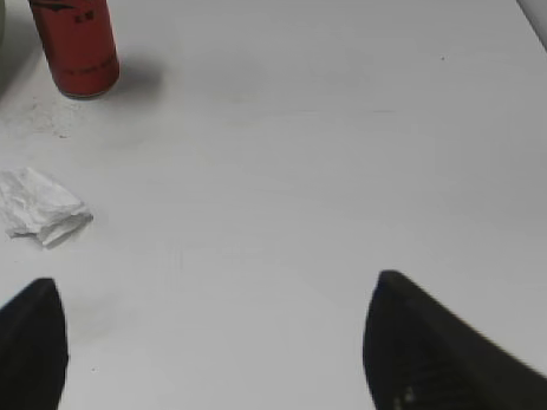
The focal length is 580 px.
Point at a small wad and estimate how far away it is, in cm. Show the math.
Location: (36, 206)
Endpoints: (5, 224), (62, 186)
Size in pixels = sqrt((62 - 5)**2 + (224 - 186)**2) = 69 px
Actual size ~ 4.4 cm
Depth = focal length * actual size / size in pixels = 580 * 4.4 / 69 = 37.0 cm
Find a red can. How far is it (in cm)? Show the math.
Location: (70, 17)
Endpoints: (35, 22), (108, 8)
Size in pixels = sqrt((108 - 35)**2 + (22 - 8)**2) = 74 px
Actual size ~ 5.2 cm
Depth = focal length * actual size / size in pixels = 580 * 5.2 / 74 = 40.8 cm
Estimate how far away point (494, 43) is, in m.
0.48
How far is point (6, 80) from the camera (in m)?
0.47
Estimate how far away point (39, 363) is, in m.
0.10
